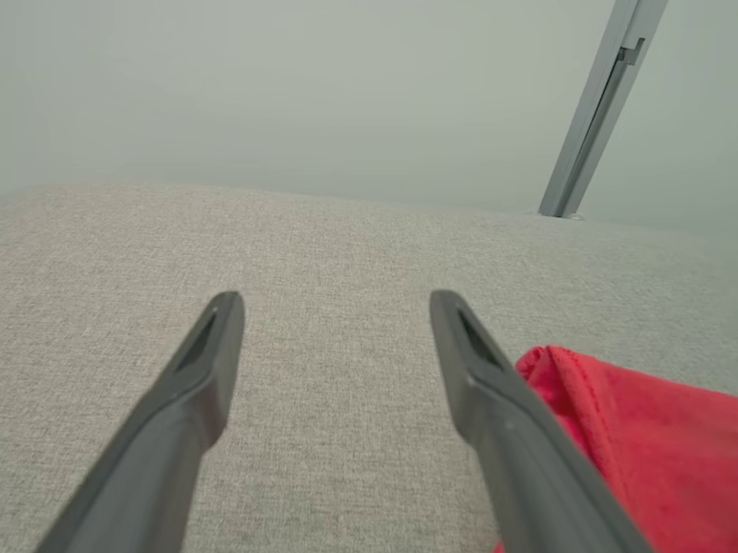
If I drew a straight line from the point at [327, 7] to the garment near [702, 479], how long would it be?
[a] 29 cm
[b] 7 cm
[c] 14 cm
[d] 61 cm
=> [d]
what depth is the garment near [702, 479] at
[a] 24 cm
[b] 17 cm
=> [b]
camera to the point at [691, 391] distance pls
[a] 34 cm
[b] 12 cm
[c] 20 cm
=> [c]
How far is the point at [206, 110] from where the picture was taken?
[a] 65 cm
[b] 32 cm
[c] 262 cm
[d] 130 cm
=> [a]
